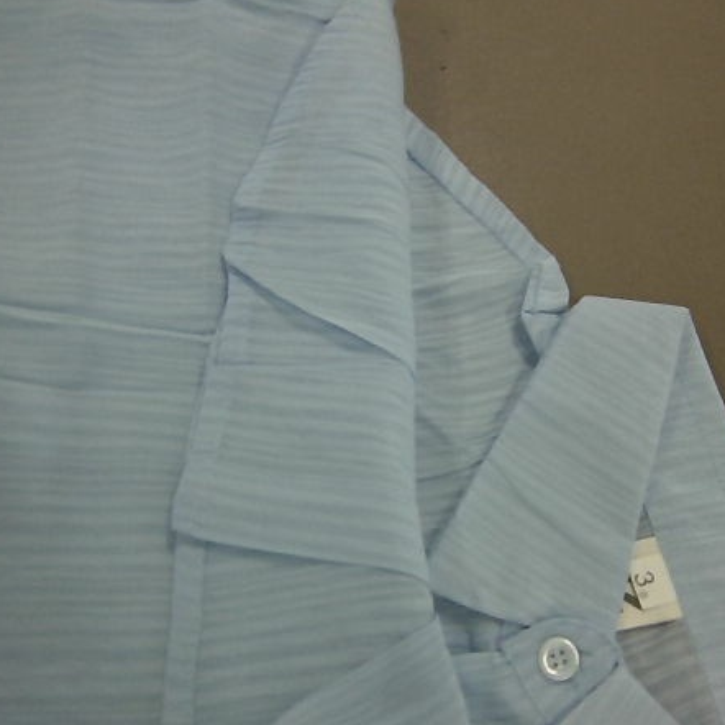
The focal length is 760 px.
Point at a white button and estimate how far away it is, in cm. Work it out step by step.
Pixel: (558, 655)
Opposite edges: (558, 637), (558, 681)
Size in the image = 681 - 637 = 44 px
True size ~ 1.2 cm
Depth = focal length * true size / size in the image = 760 * 1.2 / 44 = 20.7 cm
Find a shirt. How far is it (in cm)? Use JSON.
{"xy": [255, 453], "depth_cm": 23.6}
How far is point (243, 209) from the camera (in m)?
0.276
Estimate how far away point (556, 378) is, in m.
0.262
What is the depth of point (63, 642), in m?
0.206
